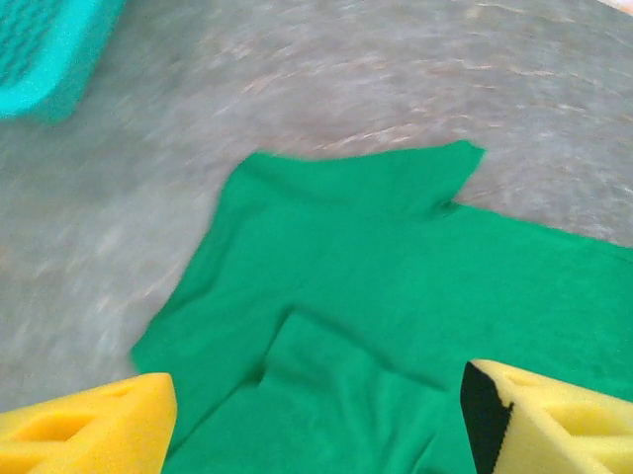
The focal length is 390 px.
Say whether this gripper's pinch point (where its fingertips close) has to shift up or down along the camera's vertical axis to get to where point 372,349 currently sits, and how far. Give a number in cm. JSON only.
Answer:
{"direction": "down", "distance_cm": 5.6}

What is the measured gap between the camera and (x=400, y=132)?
361 millimetres

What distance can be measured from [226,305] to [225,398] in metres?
0.068

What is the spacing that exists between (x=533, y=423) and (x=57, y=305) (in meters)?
0.302

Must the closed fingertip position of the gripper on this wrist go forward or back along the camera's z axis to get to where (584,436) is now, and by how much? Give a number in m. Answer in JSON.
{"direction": "back", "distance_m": 0.033}

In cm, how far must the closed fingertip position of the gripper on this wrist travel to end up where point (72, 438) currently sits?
5.1

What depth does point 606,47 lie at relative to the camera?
0.444 metres

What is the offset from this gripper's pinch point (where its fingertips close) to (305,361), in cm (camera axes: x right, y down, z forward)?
(-0.6, 6.2, 20.9)

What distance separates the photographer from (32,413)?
0.070 meters

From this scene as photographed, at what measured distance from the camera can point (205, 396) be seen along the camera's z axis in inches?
11.13

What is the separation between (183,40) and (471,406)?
1.124 feet

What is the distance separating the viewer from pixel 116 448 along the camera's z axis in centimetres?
6.8

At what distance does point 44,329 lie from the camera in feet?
0.885

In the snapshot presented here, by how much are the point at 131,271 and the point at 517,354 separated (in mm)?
339

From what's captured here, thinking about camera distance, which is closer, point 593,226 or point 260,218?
point 260,218

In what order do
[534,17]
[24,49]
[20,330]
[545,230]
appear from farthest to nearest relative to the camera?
[534,17] → [545,230] → [24,49] → [20,330]

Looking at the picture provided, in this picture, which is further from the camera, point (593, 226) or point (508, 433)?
point (593, 226)

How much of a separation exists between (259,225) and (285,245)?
26mm

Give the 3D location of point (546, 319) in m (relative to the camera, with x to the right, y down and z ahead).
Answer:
(0.223, 0.078, 0.367)

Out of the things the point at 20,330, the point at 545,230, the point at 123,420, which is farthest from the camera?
the point at 545,230

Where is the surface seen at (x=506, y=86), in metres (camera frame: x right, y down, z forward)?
(0.203, -0.158, 0.400)

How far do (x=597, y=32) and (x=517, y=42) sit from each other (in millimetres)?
117

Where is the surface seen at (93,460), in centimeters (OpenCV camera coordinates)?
(-3.5, 3.5, 6.1)

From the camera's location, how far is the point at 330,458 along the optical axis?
0.295 metres

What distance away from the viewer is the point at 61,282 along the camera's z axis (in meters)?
0.276

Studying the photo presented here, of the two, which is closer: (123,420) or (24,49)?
(123,420)

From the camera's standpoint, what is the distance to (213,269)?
299 millimetres
